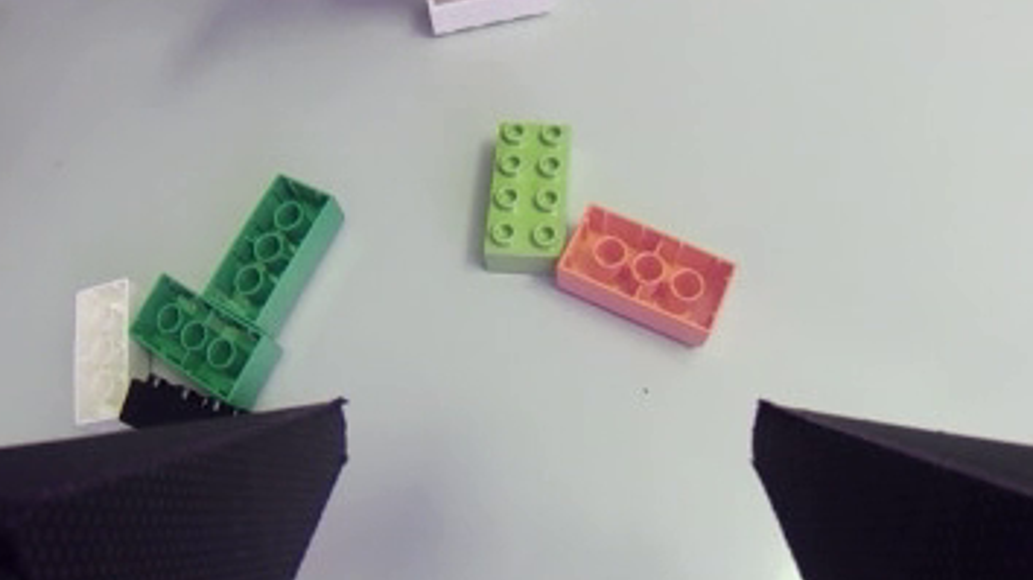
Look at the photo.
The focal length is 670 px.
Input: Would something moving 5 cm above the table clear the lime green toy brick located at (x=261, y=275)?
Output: yes
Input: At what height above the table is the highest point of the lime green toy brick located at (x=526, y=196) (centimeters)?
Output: 2.3
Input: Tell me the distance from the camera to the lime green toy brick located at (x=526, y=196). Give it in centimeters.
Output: 26.7
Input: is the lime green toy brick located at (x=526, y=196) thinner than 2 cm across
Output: no
